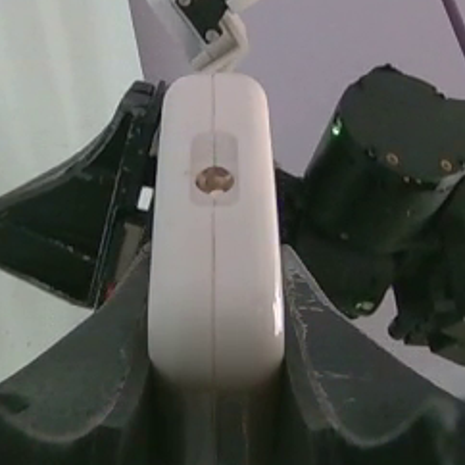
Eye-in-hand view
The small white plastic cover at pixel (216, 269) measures 1.8cm across.
